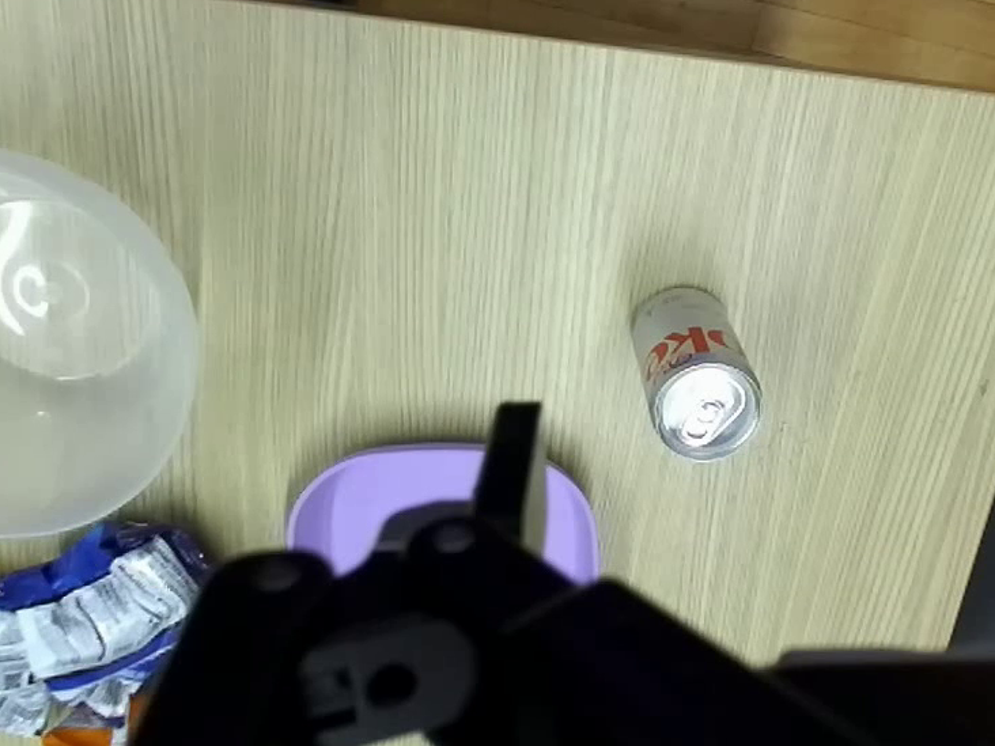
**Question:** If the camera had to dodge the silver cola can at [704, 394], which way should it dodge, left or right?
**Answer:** left

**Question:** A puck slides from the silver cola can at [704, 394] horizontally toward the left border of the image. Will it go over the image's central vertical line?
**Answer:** yes

